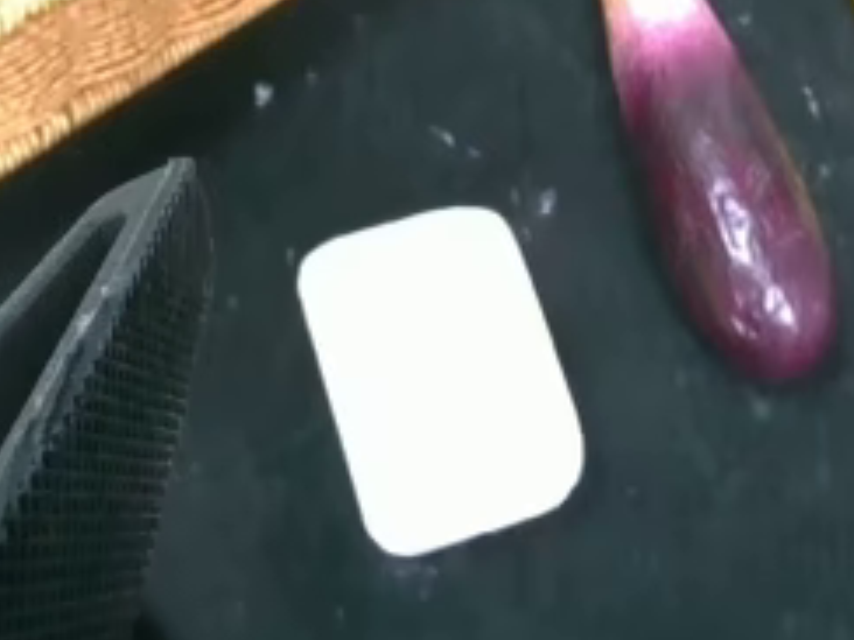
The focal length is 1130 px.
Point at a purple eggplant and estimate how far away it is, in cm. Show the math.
Pixel: (722, 187)
Endpoints: (638, 160), (765, 112)
Span in the image = √((765 - 638)² + (160 - 112)²) = 136 px
True span ≈ 4.0 cm
Distance from the camera = focal length · true span / span in the image = 1130 · 4.0 / 136 = 33.2 cm
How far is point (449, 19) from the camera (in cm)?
36.1
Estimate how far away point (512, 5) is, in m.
0.368
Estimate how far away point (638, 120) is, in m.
0.335
